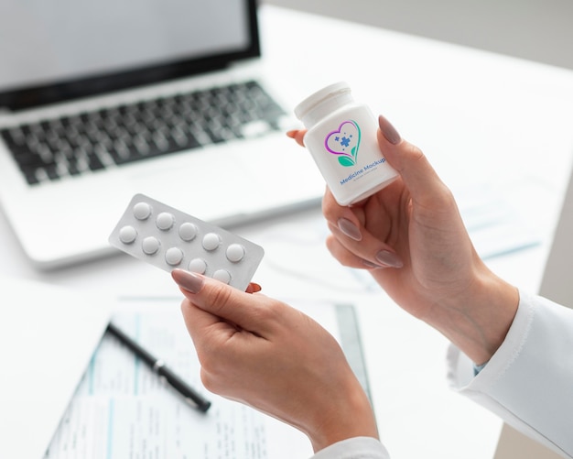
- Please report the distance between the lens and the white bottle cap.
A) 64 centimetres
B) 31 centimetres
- A
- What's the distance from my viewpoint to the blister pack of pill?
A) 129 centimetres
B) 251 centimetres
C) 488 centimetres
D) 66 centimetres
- D
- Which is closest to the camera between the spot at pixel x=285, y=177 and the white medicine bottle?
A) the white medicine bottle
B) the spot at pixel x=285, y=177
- A
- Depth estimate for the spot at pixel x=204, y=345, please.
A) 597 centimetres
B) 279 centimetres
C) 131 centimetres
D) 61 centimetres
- D
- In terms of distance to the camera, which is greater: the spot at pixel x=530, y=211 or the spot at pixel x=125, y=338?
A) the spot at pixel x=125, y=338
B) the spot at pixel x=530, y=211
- B
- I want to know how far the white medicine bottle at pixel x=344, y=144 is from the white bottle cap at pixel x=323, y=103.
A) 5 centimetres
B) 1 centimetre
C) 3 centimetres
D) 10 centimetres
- C
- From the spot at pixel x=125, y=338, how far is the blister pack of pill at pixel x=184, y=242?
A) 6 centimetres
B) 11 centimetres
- B
